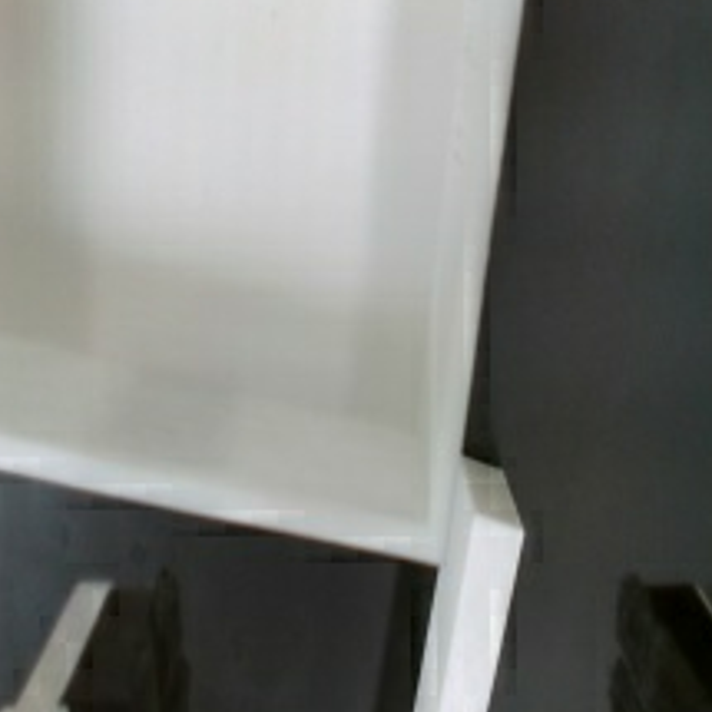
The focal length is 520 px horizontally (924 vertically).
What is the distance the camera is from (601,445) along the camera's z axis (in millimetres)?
234

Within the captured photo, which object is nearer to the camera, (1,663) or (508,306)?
(508,306)

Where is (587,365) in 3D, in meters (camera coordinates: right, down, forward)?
(0.101, 0.002, 0.227)

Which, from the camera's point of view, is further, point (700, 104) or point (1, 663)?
point (1, 663)

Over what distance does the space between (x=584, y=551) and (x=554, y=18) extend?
0.135 metres

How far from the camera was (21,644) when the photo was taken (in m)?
0.249

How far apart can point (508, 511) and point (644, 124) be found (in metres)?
0.103

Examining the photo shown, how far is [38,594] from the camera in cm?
24.4

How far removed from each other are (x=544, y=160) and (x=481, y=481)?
7.8 centimetres

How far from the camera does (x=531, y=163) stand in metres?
0.210

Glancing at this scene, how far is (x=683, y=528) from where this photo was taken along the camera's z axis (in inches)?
9.54

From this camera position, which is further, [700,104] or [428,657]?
[428,657]

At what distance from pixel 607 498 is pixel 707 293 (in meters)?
0.065

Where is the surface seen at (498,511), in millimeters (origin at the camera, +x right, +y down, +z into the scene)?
(57, 35, 209)

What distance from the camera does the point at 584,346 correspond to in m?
0.225

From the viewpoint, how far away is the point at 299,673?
0.833 ft

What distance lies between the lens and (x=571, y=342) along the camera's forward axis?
225mm

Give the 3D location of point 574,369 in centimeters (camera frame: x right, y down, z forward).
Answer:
(9.5, 0.3, 22.7)

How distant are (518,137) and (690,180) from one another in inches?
2.85

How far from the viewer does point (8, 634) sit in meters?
0.248

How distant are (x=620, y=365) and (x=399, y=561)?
10.9cm
